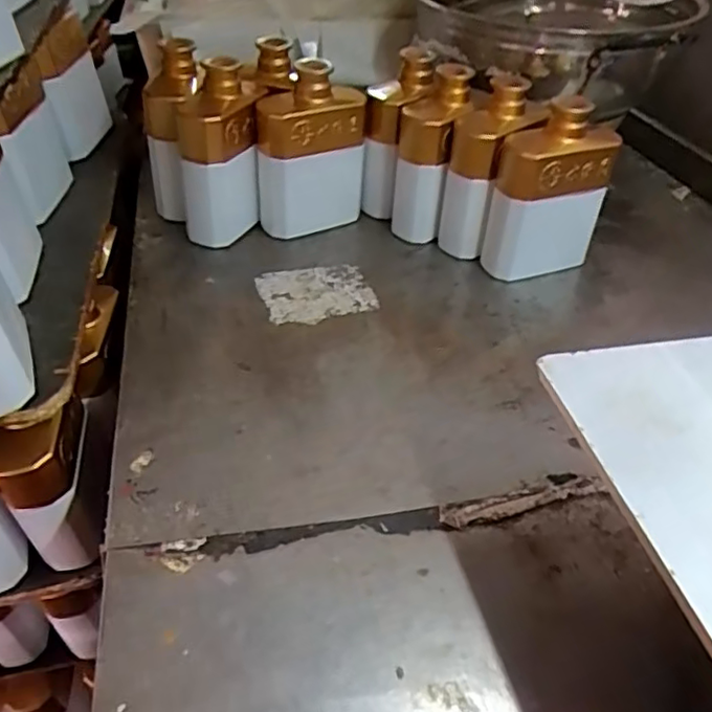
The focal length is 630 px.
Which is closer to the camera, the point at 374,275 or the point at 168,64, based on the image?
the point at 374,275

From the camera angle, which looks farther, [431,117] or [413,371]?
[431,117]

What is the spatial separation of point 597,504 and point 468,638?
5.61 inches

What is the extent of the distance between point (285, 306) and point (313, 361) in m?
0.081

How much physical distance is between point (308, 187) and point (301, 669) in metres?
0.480

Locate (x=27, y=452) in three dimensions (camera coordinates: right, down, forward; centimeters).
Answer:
(-24.6, 7.3, 46.9)

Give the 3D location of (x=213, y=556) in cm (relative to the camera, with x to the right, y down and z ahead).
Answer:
(-8.9, 12.5, 38.9)

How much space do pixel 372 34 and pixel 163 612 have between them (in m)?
0.838

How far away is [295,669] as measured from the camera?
0.336m

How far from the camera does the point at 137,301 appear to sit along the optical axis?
1.963ft

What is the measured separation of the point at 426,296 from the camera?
0.608 metres

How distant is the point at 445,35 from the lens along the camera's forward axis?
2.181 feet

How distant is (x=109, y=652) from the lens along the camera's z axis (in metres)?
0.340

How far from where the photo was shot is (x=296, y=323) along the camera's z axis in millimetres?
574

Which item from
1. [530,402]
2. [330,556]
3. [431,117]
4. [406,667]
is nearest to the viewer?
[406,667]

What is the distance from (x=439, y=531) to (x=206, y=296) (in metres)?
0.321

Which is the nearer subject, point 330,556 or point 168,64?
point 330,556

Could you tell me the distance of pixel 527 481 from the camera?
44.1cm

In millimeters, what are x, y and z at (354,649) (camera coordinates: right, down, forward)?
(-1, 162, 346)

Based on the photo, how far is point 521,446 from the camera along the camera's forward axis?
465 mm

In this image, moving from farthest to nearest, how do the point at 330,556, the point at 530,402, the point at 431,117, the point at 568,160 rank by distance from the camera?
the point at 431,117
the point at 568,160
the point at 530,402
the point at 330,556

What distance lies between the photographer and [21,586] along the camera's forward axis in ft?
1.769

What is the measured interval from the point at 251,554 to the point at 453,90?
0.456 metres
